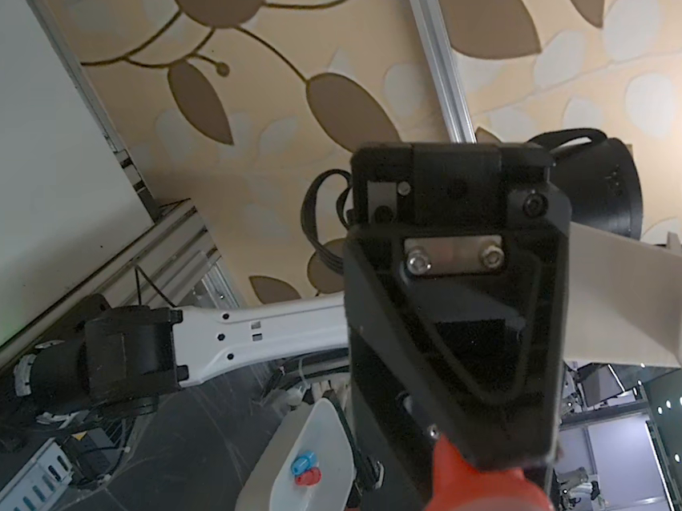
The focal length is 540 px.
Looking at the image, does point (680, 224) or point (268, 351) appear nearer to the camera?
point (268, 351)

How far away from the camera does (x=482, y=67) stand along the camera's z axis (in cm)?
64.1

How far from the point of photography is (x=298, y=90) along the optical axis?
0.73m

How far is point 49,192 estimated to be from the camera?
2.129 ft

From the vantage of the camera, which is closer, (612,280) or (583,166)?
(612,280)

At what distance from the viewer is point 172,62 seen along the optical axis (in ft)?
2.50

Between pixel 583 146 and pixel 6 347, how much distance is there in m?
0.53

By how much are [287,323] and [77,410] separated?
18.5 cm

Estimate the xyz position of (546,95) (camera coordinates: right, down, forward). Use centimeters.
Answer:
(25.7, -19.0, 63.3)

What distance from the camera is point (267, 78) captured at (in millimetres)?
738

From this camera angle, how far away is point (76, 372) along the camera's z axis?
20.96 inches

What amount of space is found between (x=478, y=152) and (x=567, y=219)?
0.04 meters

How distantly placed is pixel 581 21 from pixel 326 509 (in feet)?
2.51

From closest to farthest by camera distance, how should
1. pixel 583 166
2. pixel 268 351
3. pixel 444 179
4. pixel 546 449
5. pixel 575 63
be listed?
1. pixel 546 449
2. pixel 444 179
3. pixel 583 166
4. pixel 268 351
5. pixel 575 63

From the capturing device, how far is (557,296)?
0.12m

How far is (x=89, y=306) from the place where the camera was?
0.65 metres

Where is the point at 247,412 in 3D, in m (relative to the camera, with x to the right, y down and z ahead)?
(-0.121, 0.211, 0.842)

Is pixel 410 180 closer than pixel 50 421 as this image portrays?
Yes

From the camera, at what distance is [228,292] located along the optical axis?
873mm

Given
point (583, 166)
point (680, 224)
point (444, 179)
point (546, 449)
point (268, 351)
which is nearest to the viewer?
point (546, 449)

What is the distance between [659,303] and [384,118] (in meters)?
0.58

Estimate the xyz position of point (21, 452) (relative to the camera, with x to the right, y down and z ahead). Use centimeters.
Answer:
(-26.0, 15.8, 55.5)

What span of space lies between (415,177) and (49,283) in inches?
21.32
